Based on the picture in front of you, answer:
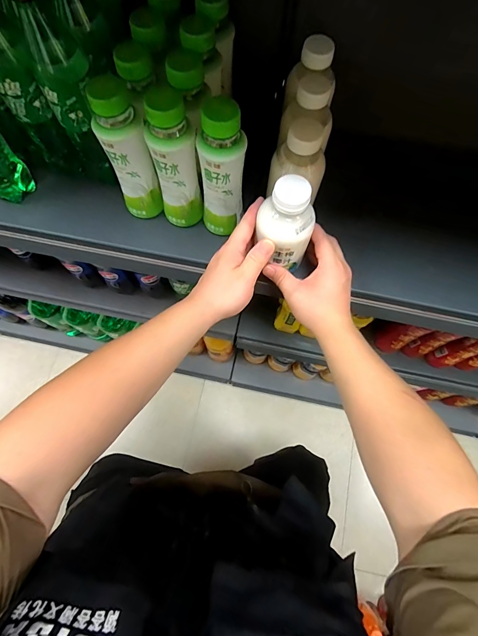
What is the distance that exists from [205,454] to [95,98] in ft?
3.903

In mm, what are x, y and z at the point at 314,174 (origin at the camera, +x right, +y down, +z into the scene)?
(93, -177, 409)

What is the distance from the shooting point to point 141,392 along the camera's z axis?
0.333 meters

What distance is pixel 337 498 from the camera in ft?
3.944

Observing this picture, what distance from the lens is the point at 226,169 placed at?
37.3cm

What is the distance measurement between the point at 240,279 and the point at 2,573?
0.305 meters

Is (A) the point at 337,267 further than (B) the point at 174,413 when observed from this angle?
No

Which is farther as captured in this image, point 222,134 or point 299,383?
point 299,383

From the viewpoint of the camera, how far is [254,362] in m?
1.207

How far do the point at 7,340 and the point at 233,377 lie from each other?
2.990ft

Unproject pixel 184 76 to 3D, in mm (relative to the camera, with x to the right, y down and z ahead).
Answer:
(-58, -255, 351)

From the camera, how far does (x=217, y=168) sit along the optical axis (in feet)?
1.206

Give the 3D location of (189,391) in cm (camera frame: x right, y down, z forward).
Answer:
(-19.4, 28.8, 129.8)

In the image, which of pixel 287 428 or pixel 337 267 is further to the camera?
pixel 287 428

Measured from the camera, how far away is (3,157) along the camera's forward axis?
45.1cm

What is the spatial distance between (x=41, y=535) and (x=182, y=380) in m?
1.047

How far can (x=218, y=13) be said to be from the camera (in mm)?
394

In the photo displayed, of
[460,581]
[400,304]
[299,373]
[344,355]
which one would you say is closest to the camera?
[460,581]

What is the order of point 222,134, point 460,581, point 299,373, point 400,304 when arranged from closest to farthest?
point 460,581 < point 222,134 < point 400,304 < point 299,373

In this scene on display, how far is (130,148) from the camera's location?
38.8 centimetres

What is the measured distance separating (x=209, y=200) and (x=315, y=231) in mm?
142

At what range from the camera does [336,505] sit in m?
1.193

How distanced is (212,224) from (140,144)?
132 mm
